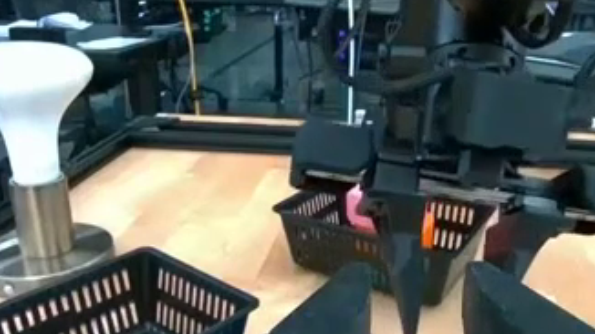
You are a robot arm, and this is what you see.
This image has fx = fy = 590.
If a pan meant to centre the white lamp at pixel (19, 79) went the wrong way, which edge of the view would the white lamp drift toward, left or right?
left
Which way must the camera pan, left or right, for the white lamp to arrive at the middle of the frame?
left
